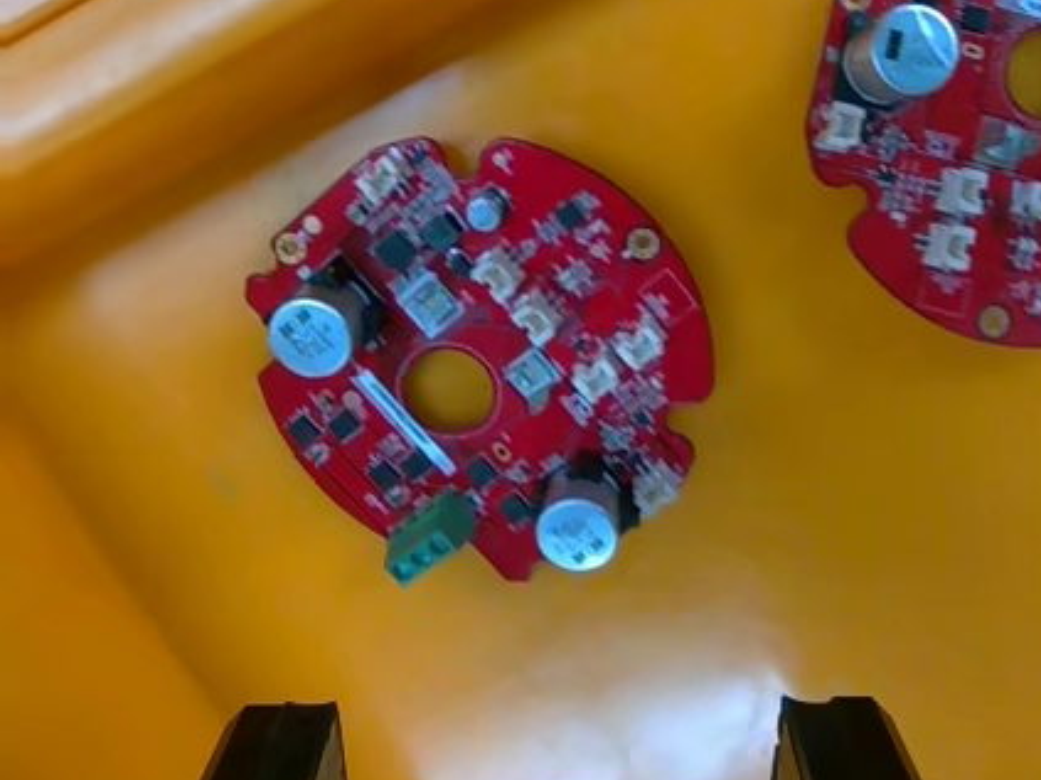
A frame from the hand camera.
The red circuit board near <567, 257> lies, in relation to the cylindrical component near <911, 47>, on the left side of it in the image.
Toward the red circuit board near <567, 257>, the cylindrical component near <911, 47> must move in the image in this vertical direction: down.
